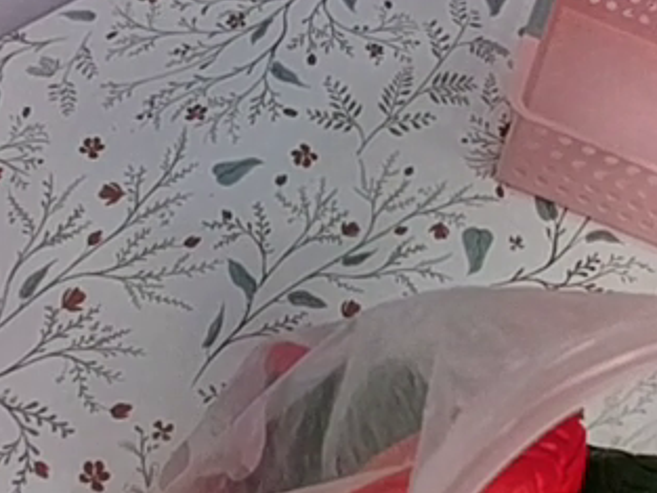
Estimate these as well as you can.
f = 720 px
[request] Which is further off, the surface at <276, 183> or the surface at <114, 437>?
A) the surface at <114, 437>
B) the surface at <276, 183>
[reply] B
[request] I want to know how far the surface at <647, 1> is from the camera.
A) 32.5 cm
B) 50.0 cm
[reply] B
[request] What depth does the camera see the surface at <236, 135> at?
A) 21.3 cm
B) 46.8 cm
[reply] B
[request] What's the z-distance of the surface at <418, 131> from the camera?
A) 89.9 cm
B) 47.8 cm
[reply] B
